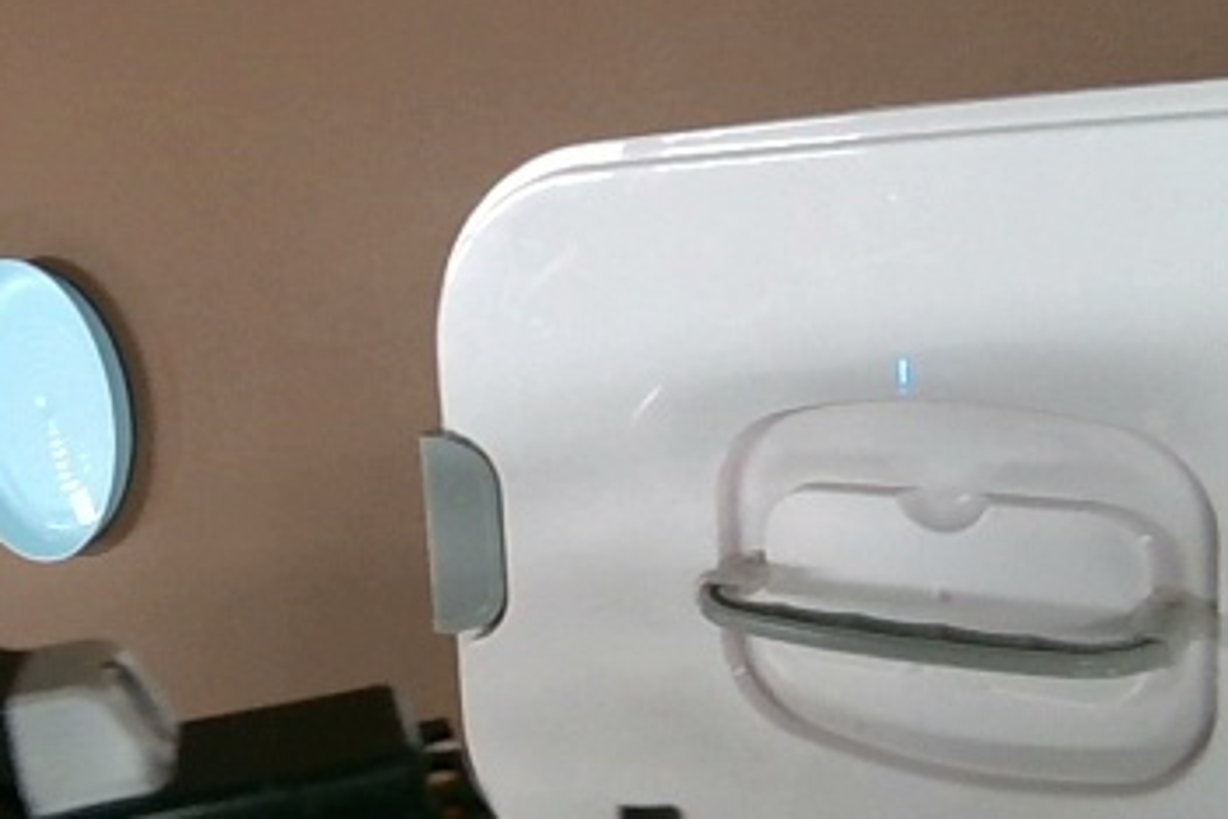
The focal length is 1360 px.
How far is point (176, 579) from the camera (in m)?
0.78
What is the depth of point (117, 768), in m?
0.13
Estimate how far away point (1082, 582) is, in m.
0.32
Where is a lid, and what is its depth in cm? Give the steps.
Pixel: (36, 397)
Endpoints: (19, 265), (52, 557)
Size in the image = √((52 - 19)² + (557 - 265)²) = 294 px
True size ≈ 18.3 cm
Distance from the camera = focal length × true size / size in the image = 1360 × 18.3 / 294 = 84.7 cm
